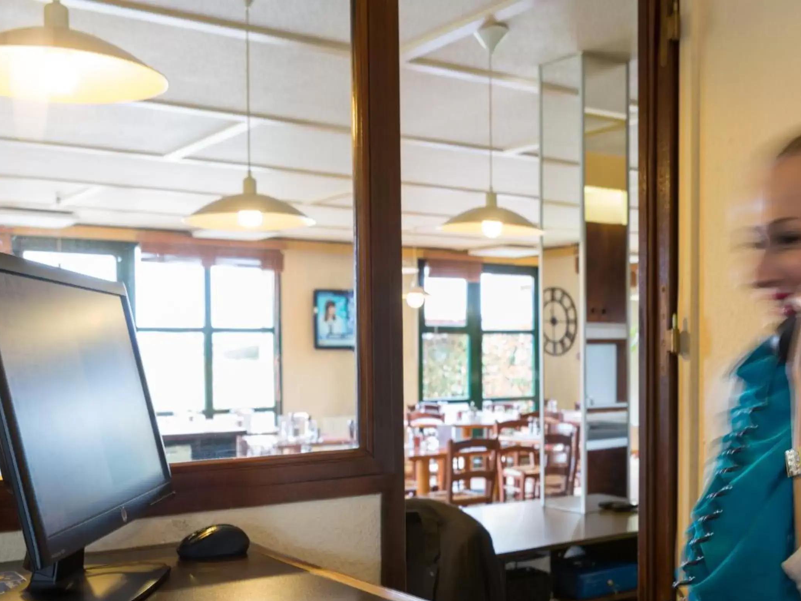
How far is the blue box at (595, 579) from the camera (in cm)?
337.9
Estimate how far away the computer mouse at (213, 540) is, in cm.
152.2
